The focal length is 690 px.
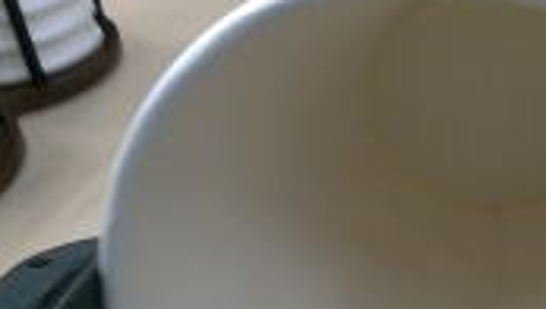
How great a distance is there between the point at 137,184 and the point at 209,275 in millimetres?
19

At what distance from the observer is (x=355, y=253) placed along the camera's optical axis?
0.348 ft

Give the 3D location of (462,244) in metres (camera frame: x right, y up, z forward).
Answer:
(0.034, -0.016, 0.119)

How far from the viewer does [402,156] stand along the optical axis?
130mm

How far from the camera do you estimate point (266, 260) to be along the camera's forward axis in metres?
0.091

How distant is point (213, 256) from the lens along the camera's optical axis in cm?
8.5

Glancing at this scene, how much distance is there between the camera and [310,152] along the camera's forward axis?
0.323 ft

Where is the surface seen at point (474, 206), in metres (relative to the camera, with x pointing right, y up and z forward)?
(0.040, -0.010, 0.130)

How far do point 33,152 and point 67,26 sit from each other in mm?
70

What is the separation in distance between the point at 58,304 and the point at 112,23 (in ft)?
1.090

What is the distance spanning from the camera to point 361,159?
0.119m

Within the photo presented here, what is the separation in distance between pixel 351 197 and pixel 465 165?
30mm

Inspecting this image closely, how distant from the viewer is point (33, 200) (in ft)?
0.970

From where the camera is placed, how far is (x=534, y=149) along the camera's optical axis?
0.398ft

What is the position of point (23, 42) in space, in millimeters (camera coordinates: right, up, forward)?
(-112, 50, 336)

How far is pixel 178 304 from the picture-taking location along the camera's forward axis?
81 millimetres
